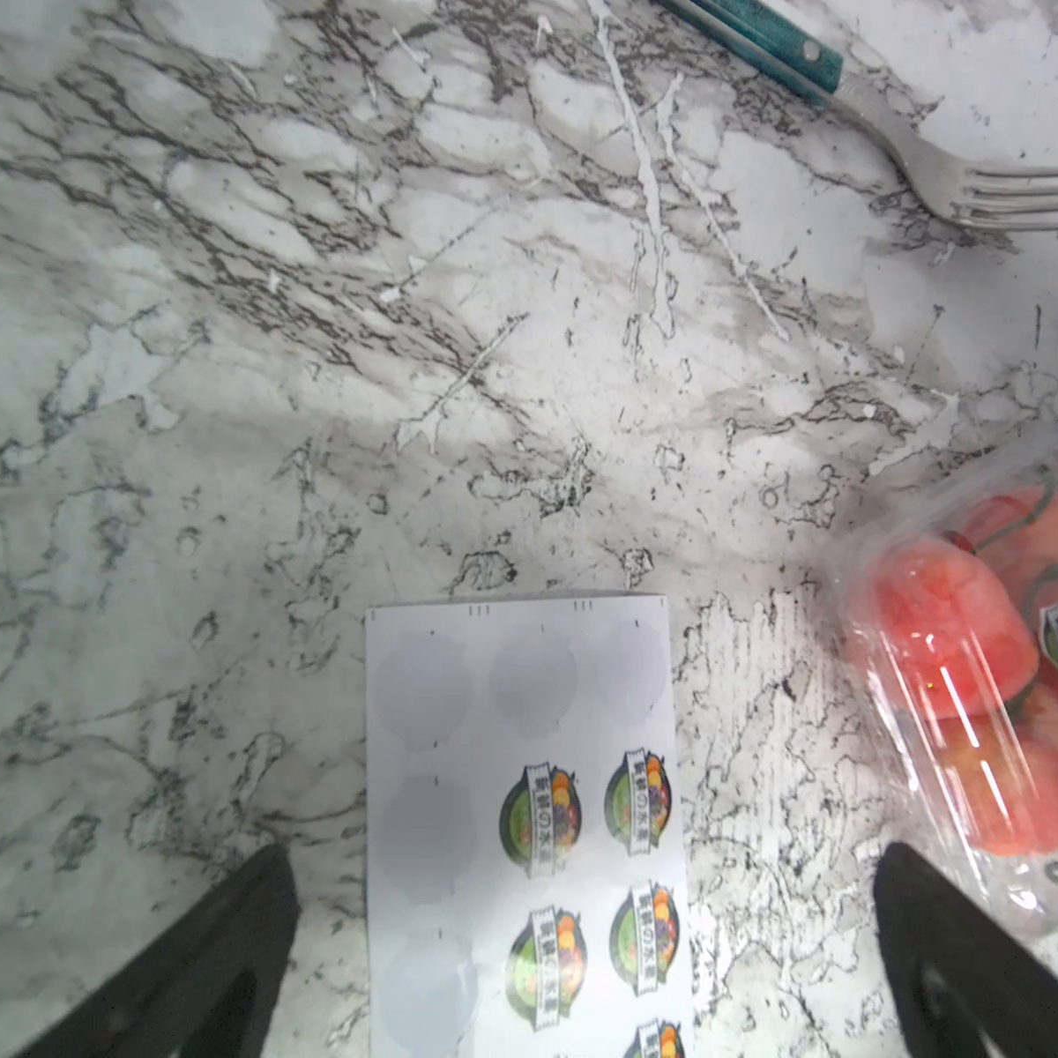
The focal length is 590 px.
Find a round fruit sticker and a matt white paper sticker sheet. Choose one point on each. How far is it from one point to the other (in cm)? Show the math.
Round fruit sticker: pixel (544, 809), depth ≈ 13.5 cm
Matt white paper sticker sheet: pixel (526, 868), depth ≈ 13.2 cm
Offset in the image plane ≈ 1.2 cm
Depth offset = 13.5 - 13.2 = 0.3 cm
Total distance = √(offset in the image plane² + depth offset²) = √(1.2² + 0.3²) = 1.2 cm
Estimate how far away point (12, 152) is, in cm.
11.4
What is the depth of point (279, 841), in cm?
11.7
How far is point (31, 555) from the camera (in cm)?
10.9
